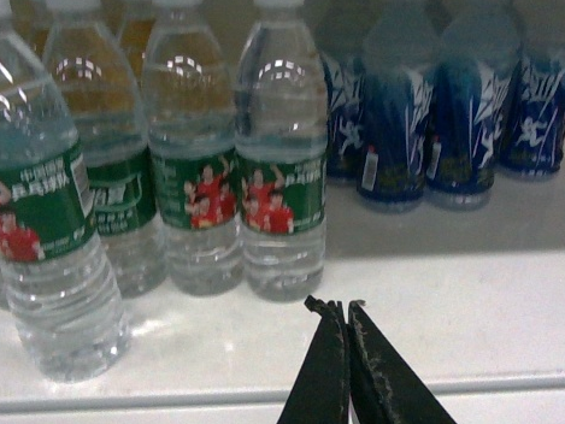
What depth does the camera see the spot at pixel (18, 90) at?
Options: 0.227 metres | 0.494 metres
0.227 metres
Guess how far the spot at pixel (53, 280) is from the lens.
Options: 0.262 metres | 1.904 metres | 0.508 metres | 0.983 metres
0.262 metres
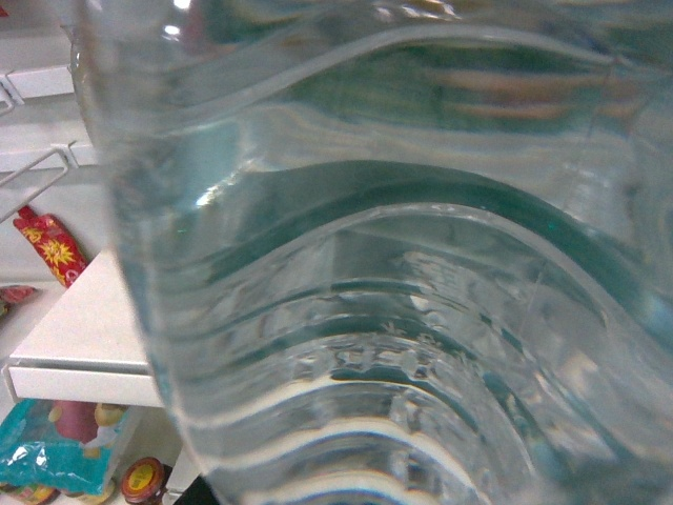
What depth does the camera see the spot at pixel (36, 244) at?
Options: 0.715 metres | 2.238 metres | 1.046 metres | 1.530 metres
0.715 metres
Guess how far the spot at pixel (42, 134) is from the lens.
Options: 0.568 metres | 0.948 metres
0.568 metres
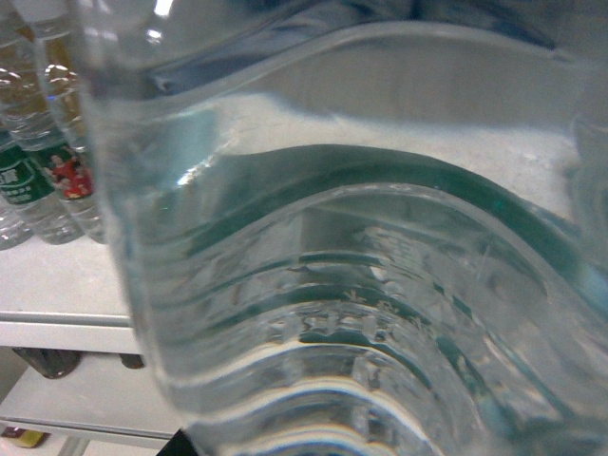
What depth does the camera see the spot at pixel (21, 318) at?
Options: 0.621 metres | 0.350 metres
0.350 metres
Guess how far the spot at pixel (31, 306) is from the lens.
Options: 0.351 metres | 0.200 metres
0.351 metres
